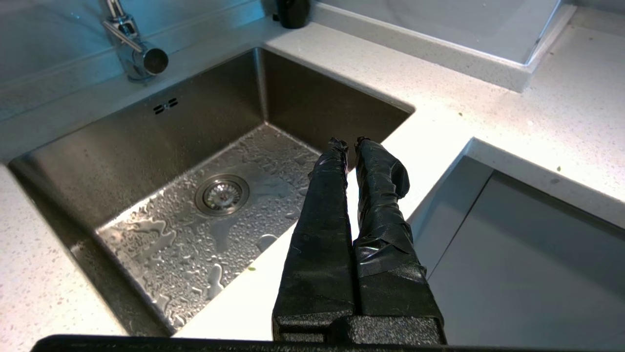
Depth to the wet steel sink near (161, 147), please. I need it in cm. Reply in plain English. -> Along the camera's viewing axis, the wet steel sink near (161, 147) is 62.7 centimetres out.
I'm wondering how far pixel (99, 119) is from the wet steel sink near (161, 147). I need it in cm. Reply in plain English. -> In the real scene, the wet steel sink near (161, 147) and pixel (99, 119) are separated by 12.4 centimetres, point to point.
How far is pixel (608, 32) away from pixel (471, 227), in cm? Reply in plain English. -> The direct distance between pixel (608, 32) and pixel (471, 227) works out to 58.9 centimetres.
